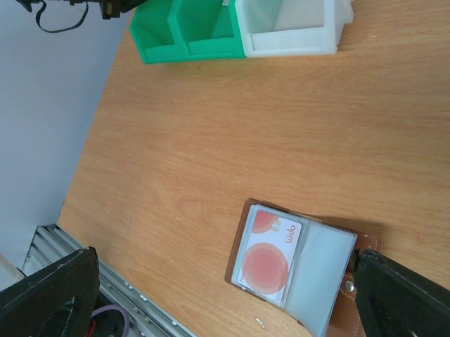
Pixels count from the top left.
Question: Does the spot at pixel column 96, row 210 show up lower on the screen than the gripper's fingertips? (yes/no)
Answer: No.

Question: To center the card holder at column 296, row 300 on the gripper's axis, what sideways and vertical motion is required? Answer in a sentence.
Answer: It's 7.0 centimeters to the right and 16.1 centimeters down in the gripper's frame.

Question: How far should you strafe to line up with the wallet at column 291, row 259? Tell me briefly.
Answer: 6.9 centimeters to the right.

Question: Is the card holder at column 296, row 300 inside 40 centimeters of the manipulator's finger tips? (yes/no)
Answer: Yes.

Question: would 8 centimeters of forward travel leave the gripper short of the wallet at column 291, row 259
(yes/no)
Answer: Yes.

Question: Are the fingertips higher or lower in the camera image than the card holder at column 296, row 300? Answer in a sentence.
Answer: The fingertips are higher in the camera image.

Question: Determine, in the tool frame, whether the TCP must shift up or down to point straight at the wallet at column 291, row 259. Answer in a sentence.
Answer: In gripper coordinates, pointing straight at the wallet at column 291, row 259 requires the gripper to move down.

